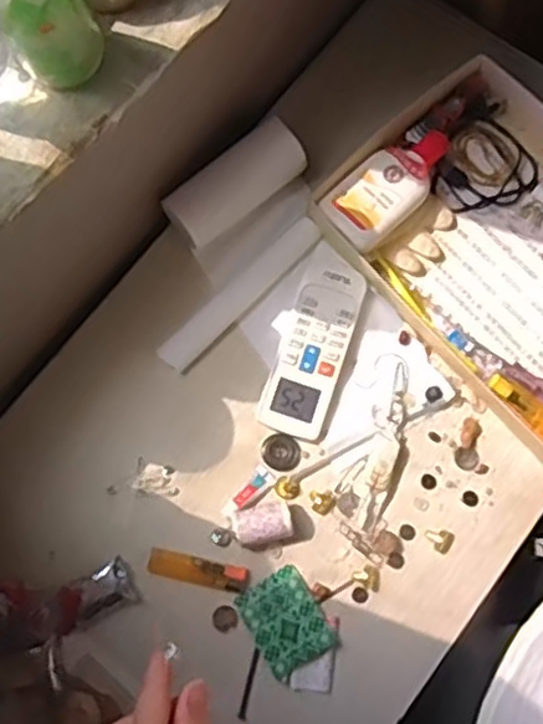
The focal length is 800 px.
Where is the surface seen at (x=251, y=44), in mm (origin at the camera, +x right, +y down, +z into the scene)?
(-19, -299, 732)

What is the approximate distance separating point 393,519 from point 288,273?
222mm

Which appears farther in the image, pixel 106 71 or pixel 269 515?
pixel 269 515

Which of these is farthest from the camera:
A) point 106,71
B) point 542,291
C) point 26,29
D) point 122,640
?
point 542,291

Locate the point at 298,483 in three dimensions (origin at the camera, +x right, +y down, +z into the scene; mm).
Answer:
(22, 98, 654)

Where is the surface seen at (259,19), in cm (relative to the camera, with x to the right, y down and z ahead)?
(-1.1, -32.0, 72.6)

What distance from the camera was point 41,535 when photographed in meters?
0.642

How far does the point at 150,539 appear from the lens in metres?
0.645

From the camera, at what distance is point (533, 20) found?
36.42 inches

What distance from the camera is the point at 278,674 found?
623mm

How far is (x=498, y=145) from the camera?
71.3cm

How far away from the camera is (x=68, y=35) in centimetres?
48.5

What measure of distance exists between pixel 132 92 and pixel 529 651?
0.430 metres

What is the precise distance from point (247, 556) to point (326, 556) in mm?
62

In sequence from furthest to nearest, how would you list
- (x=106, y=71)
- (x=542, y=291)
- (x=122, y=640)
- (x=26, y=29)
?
(x=542, y=291), (x=122, y=640), (x=106, y=71), (x=26, y=29)

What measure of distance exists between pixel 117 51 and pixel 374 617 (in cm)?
46.1

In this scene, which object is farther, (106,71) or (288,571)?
(288,571)

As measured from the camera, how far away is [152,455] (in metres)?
0.659

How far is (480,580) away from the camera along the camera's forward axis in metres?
0.643

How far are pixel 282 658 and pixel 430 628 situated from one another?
117mm

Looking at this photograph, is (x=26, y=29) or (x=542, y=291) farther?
(x=542, y=291)

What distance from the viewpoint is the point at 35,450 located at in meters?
0.650

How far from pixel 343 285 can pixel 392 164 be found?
111 millimetres
